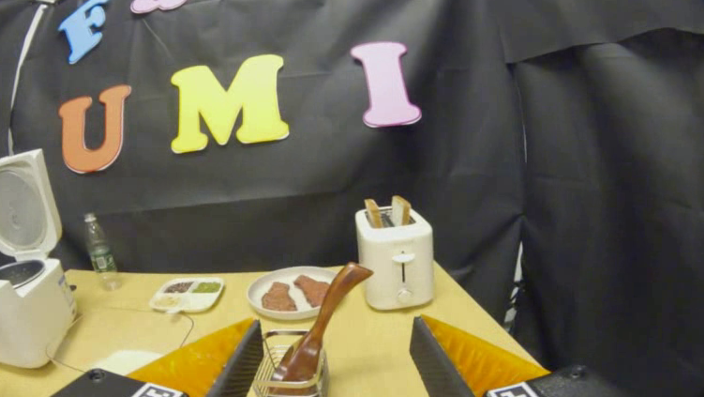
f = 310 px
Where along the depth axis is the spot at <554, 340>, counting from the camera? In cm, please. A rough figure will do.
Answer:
72
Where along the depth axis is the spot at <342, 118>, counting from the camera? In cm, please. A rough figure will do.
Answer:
82
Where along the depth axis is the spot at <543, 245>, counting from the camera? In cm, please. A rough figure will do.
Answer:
81
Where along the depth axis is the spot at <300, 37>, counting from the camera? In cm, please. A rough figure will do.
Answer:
79
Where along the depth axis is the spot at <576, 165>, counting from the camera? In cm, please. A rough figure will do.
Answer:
66
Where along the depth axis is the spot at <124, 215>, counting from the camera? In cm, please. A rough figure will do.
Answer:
73
